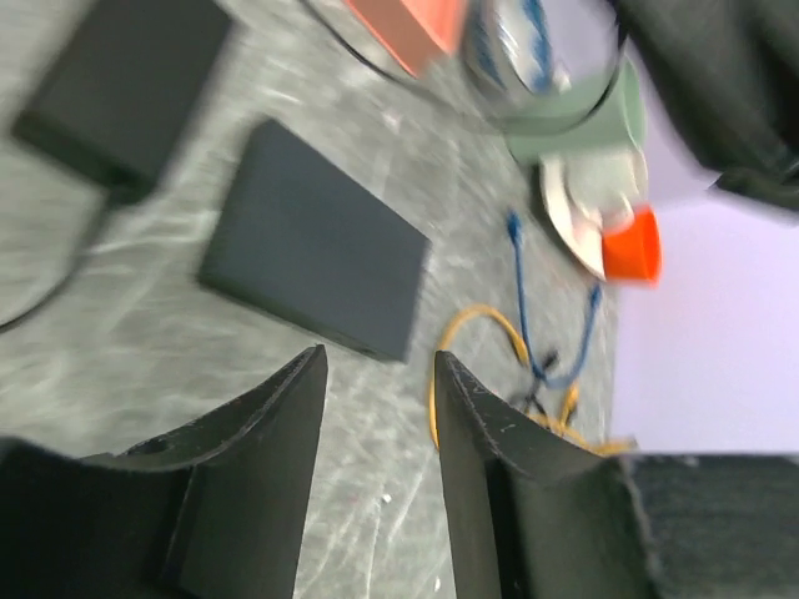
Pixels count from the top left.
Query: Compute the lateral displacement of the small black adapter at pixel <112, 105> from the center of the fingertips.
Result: 4.5 in left
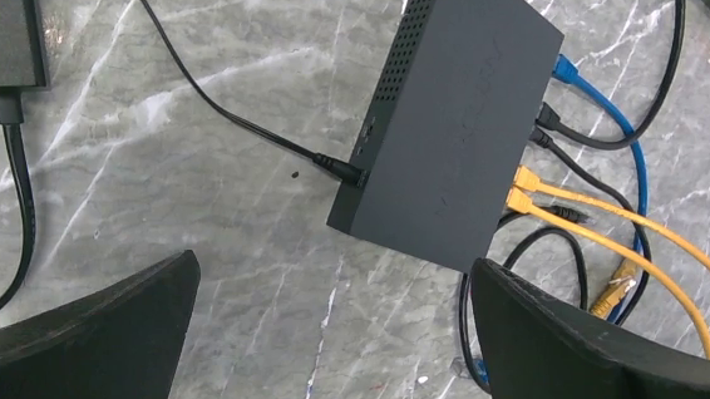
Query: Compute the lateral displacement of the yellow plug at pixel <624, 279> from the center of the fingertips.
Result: 9.2 in right
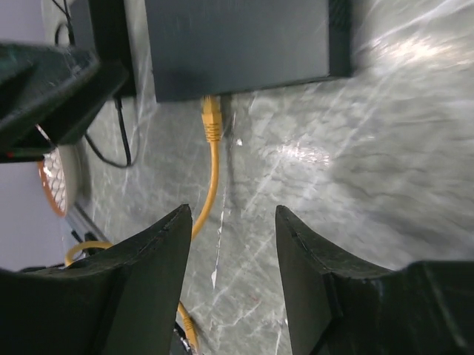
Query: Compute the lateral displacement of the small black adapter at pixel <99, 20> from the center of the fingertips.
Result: 5.4 in left
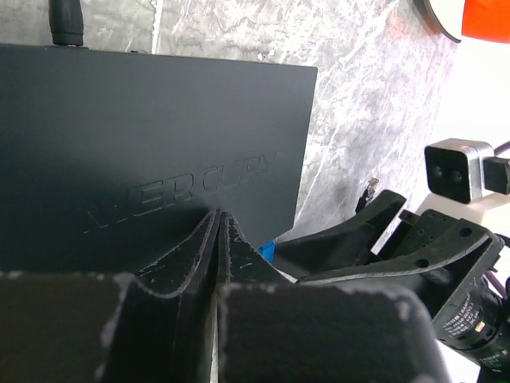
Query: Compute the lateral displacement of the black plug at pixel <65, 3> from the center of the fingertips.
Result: 1.8 in left
